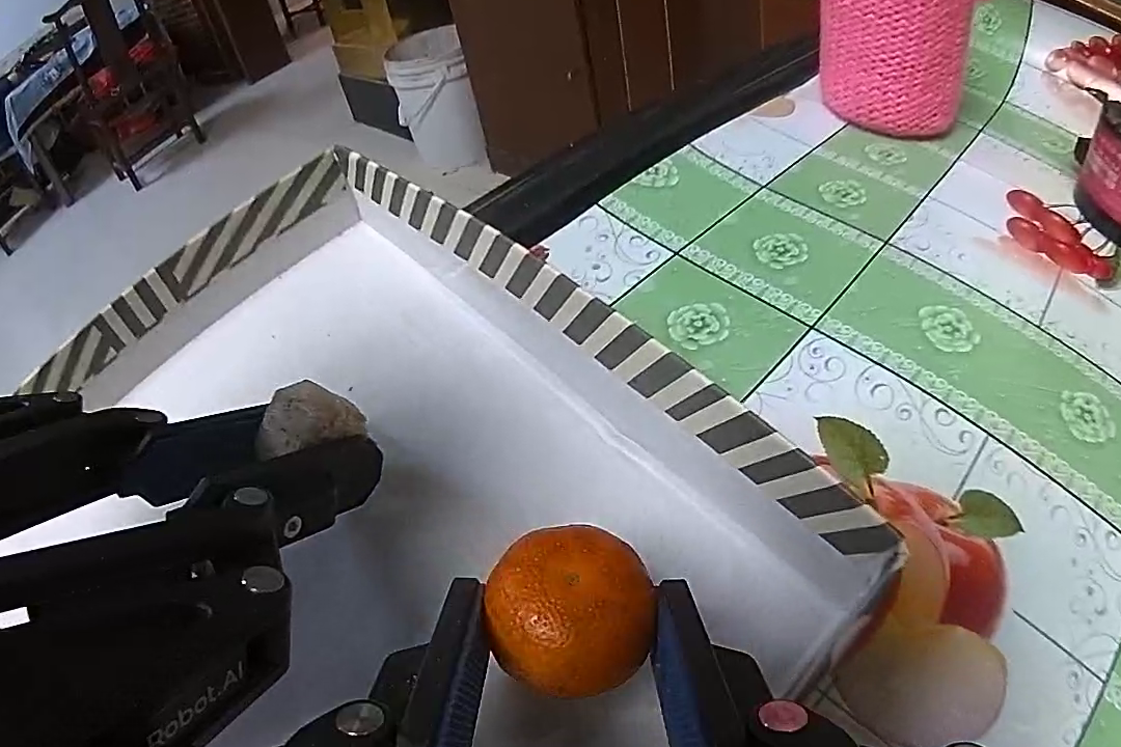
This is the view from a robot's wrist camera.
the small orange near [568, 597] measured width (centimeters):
3.1
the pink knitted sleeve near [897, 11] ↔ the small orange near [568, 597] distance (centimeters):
27.5
